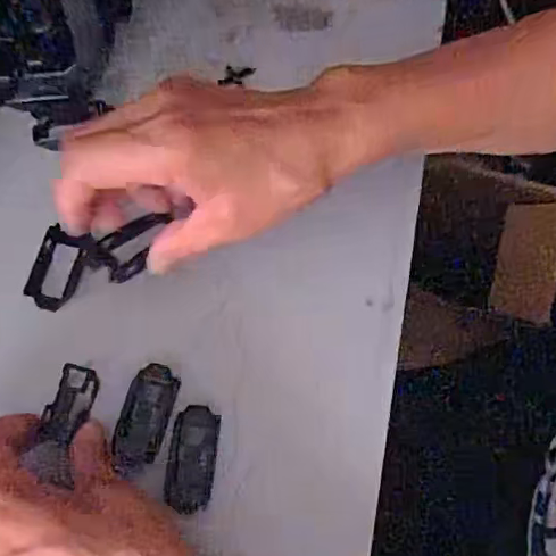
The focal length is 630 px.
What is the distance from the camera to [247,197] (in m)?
0.281

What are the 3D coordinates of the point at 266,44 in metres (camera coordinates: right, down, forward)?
(-0.008, -0.144, 0.421)

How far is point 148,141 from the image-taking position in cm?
25.8

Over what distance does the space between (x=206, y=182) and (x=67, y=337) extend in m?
0.120

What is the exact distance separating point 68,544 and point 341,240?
0.207m

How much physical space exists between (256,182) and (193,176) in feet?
0.091

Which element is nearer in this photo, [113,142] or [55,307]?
[113,142]

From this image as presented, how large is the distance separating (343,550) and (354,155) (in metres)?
0.188

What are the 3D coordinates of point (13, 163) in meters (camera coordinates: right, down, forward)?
(-0.151, -0.064, 0.366)

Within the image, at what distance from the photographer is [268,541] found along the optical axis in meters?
0.298

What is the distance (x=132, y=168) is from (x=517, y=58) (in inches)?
7.31

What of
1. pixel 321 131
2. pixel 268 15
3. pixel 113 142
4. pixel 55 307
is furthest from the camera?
pixel 268 15

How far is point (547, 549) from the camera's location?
0.353 m

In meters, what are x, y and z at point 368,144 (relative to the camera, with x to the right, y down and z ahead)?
(0.041, -0.059, 0.301)

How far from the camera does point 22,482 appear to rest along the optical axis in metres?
0.237

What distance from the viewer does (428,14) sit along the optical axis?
17.14 inches

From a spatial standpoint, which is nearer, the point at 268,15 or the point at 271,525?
the point at 271,525

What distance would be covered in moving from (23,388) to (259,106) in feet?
0.594

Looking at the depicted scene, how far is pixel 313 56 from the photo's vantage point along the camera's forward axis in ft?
1.385

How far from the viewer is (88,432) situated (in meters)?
0.294

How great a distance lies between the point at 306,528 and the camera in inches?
11.94

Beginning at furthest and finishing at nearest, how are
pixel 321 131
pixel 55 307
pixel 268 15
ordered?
pixel 268 15 → pixel 55 307 → pixel 321 131
